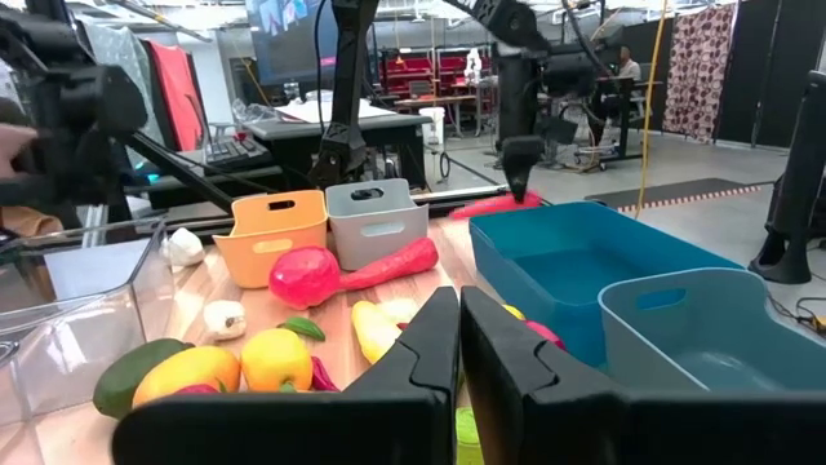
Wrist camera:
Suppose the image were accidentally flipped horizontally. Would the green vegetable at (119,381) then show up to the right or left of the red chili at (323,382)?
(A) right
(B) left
(A) right

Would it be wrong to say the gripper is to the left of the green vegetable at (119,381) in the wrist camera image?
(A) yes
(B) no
(A) yes

